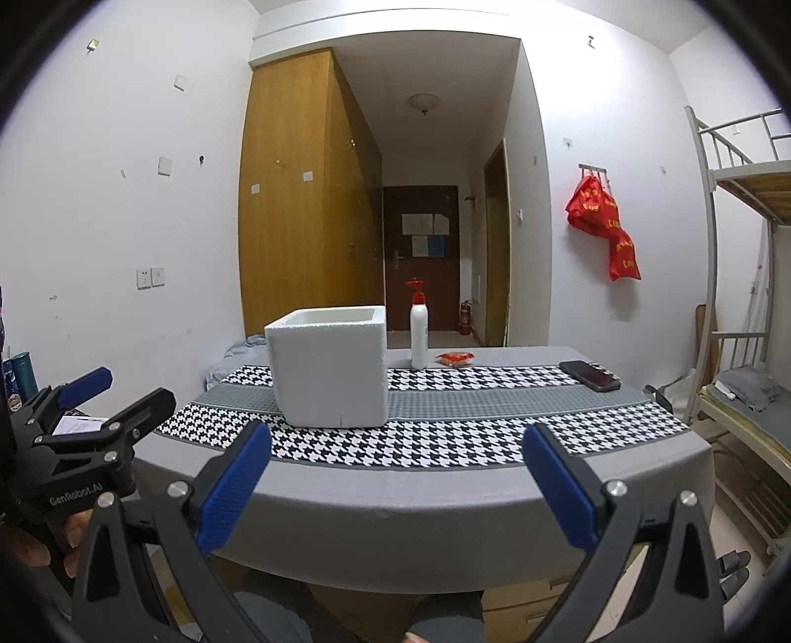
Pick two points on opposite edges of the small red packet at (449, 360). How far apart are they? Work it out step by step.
True span ≈ 8.7 cm
Endpoints: (436, 360), (472, 360)
Apparent span = 472 − 436 = 36 px
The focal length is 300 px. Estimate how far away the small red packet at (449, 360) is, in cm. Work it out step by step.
Depth = focal length × true span / apparent span = 300 × 8.7 / 36 = 72.5 cm
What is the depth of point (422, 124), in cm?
278.0
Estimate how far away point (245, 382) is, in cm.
63.0
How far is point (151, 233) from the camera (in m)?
0.947
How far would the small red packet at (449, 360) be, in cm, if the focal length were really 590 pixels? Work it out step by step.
Depth = focal length × true span / apparent span = 590 × 8.7 / 36 = 142.6 cm
